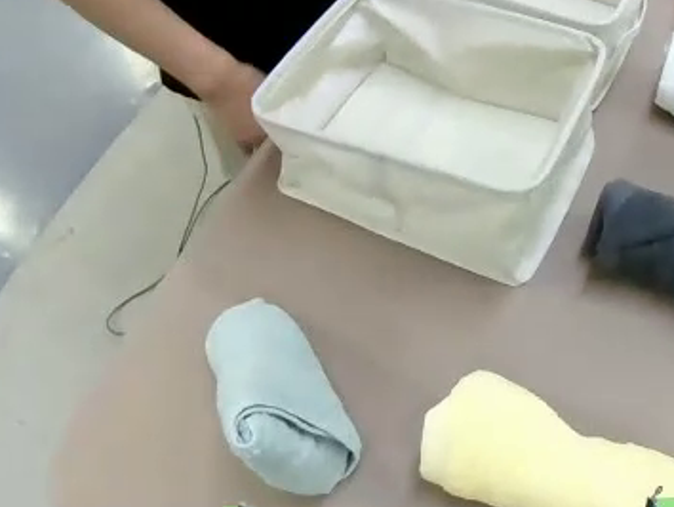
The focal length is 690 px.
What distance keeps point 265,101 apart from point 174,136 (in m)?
1.470

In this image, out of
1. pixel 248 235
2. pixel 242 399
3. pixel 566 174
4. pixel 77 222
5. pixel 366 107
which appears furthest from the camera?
pixel 77 222

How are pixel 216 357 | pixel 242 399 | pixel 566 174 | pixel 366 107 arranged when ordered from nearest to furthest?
1. pixel 242 399
2. pixel 216 357
3. pixel 566 174
4. pixel 366 107

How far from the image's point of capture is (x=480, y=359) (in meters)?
0.594

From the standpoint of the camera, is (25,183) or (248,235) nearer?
(248,235)

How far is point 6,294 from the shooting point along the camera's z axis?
1.841m

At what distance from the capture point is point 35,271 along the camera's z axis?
1.862m

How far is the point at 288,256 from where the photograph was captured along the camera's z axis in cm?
67.5

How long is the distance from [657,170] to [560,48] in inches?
6.78

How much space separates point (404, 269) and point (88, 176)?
1.619m

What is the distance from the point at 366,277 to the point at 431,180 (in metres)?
0.135

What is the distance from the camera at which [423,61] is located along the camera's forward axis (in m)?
0.734

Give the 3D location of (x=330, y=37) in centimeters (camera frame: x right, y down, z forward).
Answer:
(-1.1, -23.0, 71.2)

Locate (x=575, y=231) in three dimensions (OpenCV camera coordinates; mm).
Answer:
(232, -24, 647)

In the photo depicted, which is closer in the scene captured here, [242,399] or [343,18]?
[242,399]

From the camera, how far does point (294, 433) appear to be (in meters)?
0.425

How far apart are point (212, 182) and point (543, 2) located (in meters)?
1.260

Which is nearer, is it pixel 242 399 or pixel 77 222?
pixel 242 399

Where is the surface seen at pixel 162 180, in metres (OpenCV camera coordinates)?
(-0.506, -0.217, 1.955)

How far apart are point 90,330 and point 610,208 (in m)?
1.476

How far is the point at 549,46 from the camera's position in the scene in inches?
24.89

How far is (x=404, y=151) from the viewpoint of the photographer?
71.9cm

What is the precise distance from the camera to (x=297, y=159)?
0.649m
